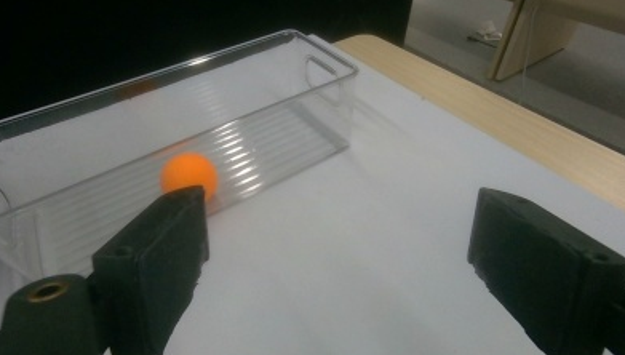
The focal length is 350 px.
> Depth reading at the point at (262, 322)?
204 millimetres
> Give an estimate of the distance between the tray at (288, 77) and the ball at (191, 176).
160 millimetres
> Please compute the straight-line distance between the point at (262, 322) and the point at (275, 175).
118 millimetres
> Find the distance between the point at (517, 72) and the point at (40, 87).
1865 millimetres
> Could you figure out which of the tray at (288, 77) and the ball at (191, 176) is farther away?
the tray
